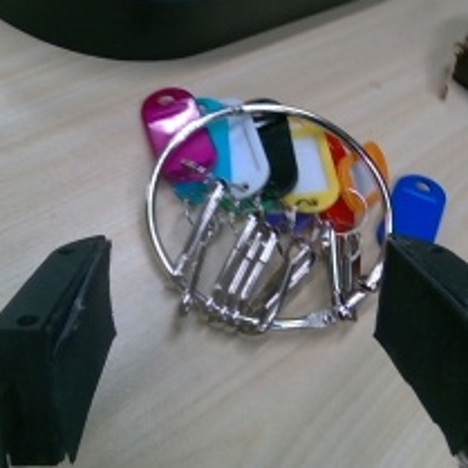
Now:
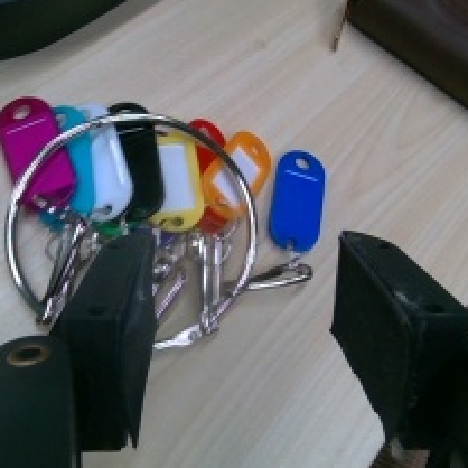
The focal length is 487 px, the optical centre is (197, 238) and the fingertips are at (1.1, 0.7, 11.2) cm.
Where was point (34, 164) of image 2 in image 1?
[176, 139]
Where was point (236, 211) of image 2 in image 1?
[365, 207]
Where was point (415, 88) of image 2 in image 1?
out of view
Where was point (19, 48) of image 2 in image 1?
[167, 52]
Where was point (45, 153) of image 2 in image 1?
[188, 130]
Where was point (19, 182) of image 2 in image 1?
[160, 154]
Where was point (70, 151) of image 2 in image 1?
[210, 132]
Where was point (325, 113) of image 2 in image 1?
[438, 148]
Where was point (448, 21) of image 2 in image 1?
out of view
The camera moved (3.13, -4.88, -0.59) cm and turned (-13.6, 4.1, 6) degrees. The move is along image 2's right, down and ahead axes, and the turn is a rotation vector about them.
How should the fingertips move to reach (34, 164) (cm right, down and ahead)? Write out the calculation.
Match in image 1: (176, 139)
Lens distortion: small
Without the rotation = (176, 139) rotated by (13.6, -4.1, -6) degrees = (120, 14)
Parallax in y = 14 - 164 = -150 px
Pixels from centre = 14 - 238 = -224 px
Depth = (focal length * move down - pixels from centre * move ahead) / parallax = (487 * (-4.88) - (-224) * (-0.59)) / (-150) = (-2376.56 - 132.16) / (-150) = -2508.72 / (-150) = 16.7 cm
Right of the camera = (x - centre x) * depth / focal length = (34 - 197) * 16.7 / 487 = -5.6 cm
Down from the camera = (y - centre y) * depth / focal length = (164 - 238) * 16.7 / 487 = -2.5 cm
From the fingertips = (right, down, depth) - fingertips = (-5.6, -2.5, 16.7) - (1.1, 0.7, 11.2) = (-6.7, -3.2, 5.5) cm
Is that point where the fingertips would close? no
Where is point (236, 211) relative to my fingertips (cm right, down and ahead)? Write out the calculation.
Match in image 1: (365, 207)
Lens distortion: small
Without the rotation = (365, 207) rotated by (13.6, -4.1, -6) degrees = (324, 73)
Parallax in y = 73 - 211 = -138 px
Pixels from centre = 73 - 238 = -165 px
Depth = (focal length * move down - pixels from centre * move ahead) / parallax = (487 * (-4.88) - (-165) * (-0.59)) / (-138) = (-2376.56 - 97.35) / (-138) = -2473.91 / (-138) = 17.9 cm
Right of the camera = (x - centre x) * depth / focal length = (236 - 197) * 17.9 / 487 = 1.4 cm
Down from the camera = (y - centre y) * depth / focal length = (211 - 238) * 17.9 / 487 = -1.0 cm
From the fingertips = (right, down, depth) - fingertips = (1.4, -1.0, 17.9) - (1.1, 0.7, 11.2) = (0.3, -1.7, 6.7) cm
Is that point where the fingertips would close? no
